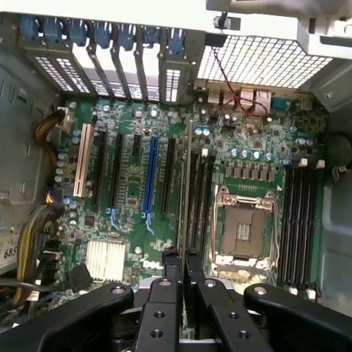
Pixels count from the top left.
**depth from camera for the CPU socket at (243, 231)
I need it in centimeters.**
34.4 cm from the camera.

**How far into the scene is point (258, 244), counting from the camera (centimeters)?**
34.3 cm, roughly.

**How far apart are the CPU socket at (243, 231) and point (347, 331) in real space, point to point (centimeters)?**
My estimate is 26.7 cm.

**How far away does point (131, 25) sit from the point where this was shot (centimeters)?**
Around 22.8 cm.

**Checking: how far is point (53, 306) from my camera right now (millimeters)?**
Depth: 318 mm.

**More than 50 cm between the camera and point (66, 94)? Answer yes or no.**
No.

